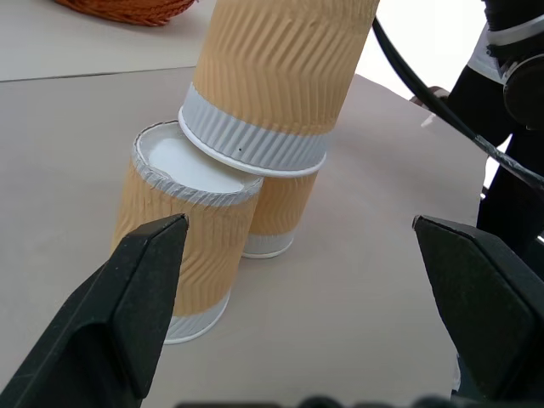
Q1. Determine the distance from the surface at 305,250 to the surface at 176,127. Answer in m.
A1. about 0.127 meters

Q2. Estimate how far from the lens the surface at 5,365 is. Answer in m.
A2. about 0.124 meters

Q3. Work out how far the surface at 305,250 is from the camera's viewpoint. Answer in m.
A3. about 0.234 meters

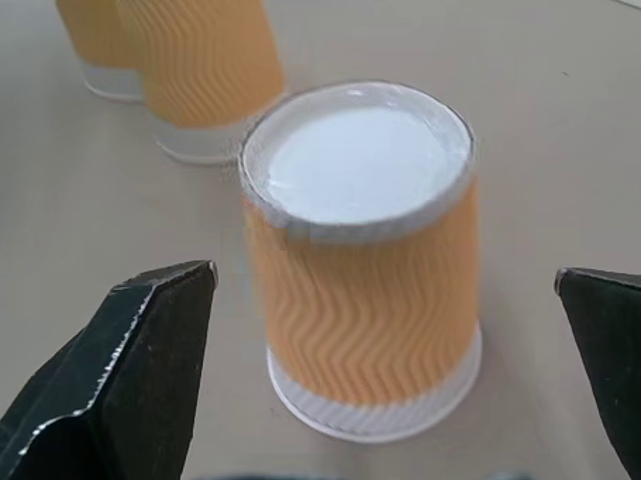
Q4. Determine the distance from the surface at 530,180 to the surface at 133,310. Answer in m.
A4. about 0.194 meters

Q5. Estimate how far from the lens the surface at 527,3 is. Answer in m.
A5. about 0.326 meters

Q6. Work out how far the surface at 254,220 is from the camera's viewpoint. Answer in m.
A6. about 0.139 meters

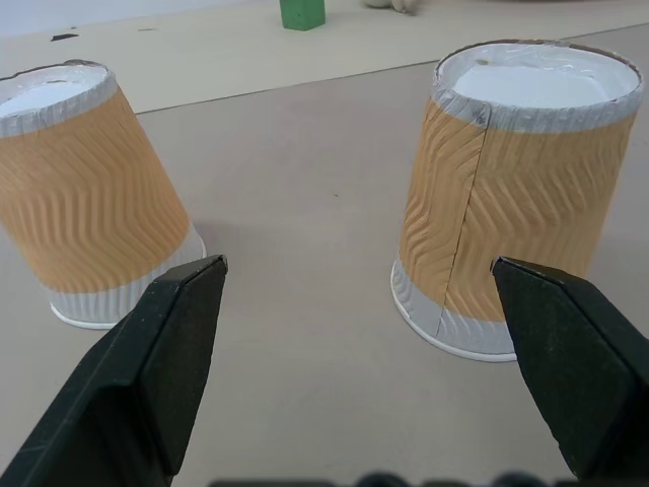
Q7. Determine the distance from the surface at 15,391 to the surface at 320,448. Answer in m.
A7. about 0.109 meters

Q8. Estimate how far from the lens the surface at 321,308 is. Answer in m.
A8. about 0.157 meters

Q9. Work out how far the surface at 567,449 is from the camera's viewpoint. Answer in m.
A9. about 0.070 meters

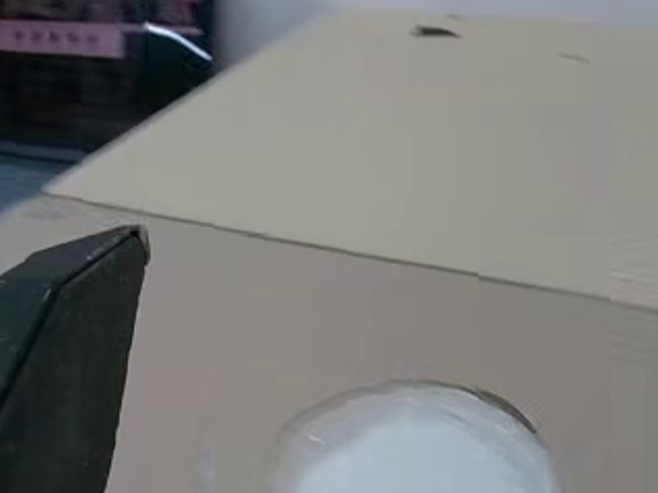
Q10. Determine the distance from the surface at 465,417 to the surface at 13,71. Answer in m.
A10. about 0.780 meters

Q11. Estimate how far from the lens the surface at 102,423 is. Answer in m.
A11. about 0.088 meters

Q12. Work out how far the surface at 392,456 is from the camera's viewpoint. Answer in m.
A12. about 0.127 meters

